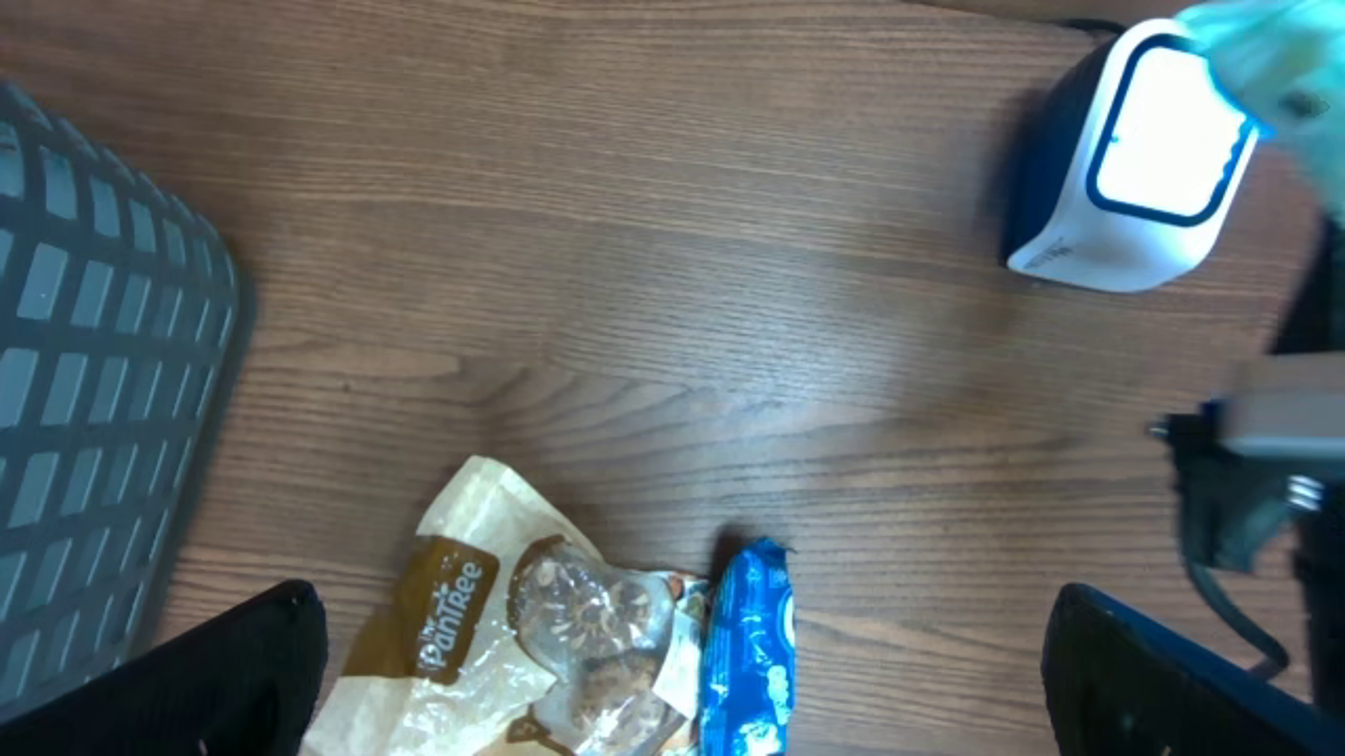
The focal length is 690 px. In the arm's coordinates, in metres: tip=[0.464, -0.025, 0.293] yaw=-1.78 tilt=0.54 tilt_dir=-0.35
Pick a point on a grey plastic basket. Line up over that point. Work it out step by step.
Grey plastic basket: pixel (122, 284)
Where the gripper would land: (630, 478)
Gap right in the picture ≈ -0.205 m
Gap up in the picture ≈ 0.082 m
Picture right, in the arm's axes = (cos(yaw), sin(yaw)) = (cos(-1.78), sin(-1.78)) = (-0.208, -0.978)
Picture up, in the arm's axes = (-sin(yaw), cos(yaw)) = (0.978, -0.208)
Move = gap right * picture right + gap up * picture up = -0.205 * (-0.208, -0.978) + 0.082 * (0.978, -0.208) = (0.123, 0.183) m
New position = tip + move = (0.464, -0.025) + (0.123, 0.183) = (0.587, 0.158) m
Distance to move = sqrt(0.123^2 + 0.183^2) = 0.220 m
Lined up to begin with (within 0.02 m)? 0.220 >= 0.02, so no
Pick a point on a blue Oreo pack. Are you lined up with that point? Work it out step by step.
Blue Oreo pack: pixel (749, 643)
Where the gripper would land: (630, 478)
Gap right in the picture ≈ 0.061 m
Gap up in the picture ≈ -0.081 m
Picture right, in the arm's axes = (cos(yaw), sin(yaw)) = (cos(-1.78), sin(-1.78)) = (-0.208, -0.978)
Picture up, in the arm's axes = (-sin(yaw), cos(yaw)) = (0.978, -0.208)
Move = gap right * picture right + gap up * picture up = 0.061 * (-0.208, -0.978) + (-0.081) * (0.978, -0.208) = (-0.092, -0.043) m
New position = tip + move = (0.464, -0.025) + (-0.092, -0.043) = (0.372, -0.068) m
Distance to move = sqrt((-0.092)^2 + (-0.043)^2) = 0.102 m
Lined up (within 0.02 m)? 0.102 >= 0.02, so no
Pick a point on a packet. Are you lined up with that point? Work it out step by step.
Packet: pixel (526, 658)
Where the gripper would land: (630, 478)
Gap right in the picture ≈ -0.052 m
Gap up in the picture ≈ -0.090 m
Picture right, in the arm's axes = (cos(yaw), sin(yaw)) = (cos(-1.78), sin(-1.78)) = (-0.208, -0.978)
Picture up, in the arm's axes = (-sin(yaw), cos(yaw)) = (0.978, -0.208)
Move = gap right * picture right + gap up * picture up = -0.052 * (-0.208, -0.978) + (-0.090) * (0.978, -0.208) = (-0.077, 0.070) m
New position = tip + move = (0.464, -0.025) + (-0.077, 0.070) = (0.387, 0.045) m
Distance to move = sqrt((-0.077)^2 + 0.070^2) = 0.104 m
Lined up (within 0.02 m)? 0.104 >= 0.02, so no
